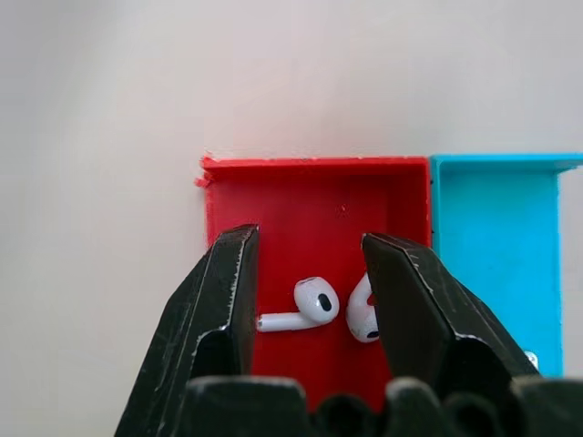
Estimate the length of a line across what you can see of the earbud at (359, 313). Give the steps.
True size ≈ 2.2 cm
Opposite edges: (355, 288), (365, 342)
Size in the image = √((365 - 355)² + (342 - 288)²) = 55 px
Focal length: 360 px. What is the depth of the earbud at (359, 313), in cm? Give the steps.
Depth = focal length × true size / size in the image = 360 × 2.2 / 55 = 14.4 cm
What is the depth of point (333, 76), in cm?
15.1
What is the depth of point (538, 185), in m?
0.157
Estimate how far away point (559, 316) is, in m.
0.159
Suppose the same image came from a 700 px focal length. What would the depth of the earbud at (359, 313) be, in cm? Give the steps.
Depth = focal length × true size / size in the image = 700 × 2.2 / 55 = 28.0 cm
